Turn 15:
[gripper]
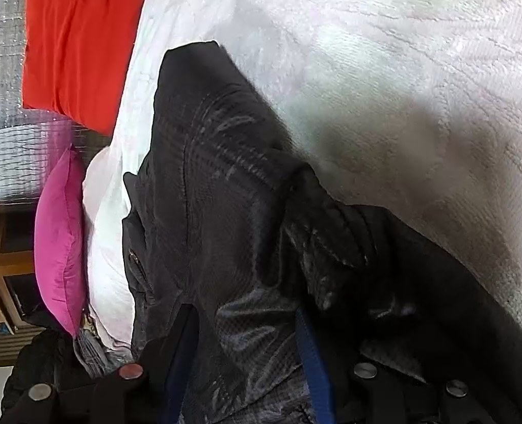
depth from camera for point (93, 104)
61.3 cm
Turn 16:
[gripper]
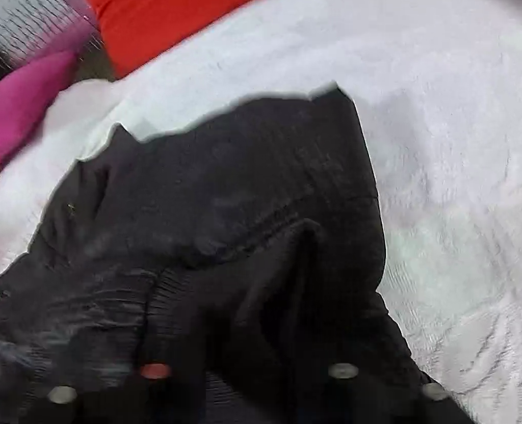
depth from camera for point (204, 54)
38.9 cm
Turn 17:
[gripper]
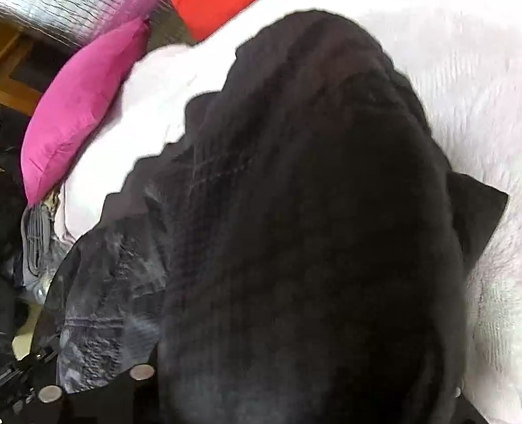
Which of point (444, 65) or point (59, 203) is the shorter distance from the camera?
point (444, 65)
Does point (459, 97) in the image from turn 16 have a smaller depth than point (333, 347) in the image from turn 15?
no
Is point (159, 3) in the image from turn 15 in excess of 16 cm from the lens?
yes
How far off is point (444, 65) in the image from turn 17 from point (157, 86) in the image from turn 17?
42.0 cm
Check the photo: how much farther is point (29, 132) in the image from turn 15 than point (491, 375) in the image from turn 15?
67.6 cm
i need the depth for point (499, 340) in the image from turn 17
12.9 cm
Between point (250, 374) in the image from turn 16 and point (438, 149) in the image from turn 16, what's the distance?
15.8 cm
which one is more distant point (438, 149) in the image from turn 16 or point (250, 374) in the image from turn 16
point (438, 149) in the image from turn 16
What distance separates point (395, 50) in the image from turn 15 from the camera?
10.5 cm
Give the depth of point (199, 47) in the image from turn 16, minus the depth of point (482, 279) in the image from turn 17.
26.9 cm
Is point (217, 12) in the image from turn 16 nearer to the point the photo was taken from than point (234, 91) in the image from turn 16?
no
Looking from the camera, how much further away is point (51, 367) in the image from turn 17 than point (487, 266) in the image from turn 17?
13.3 cm
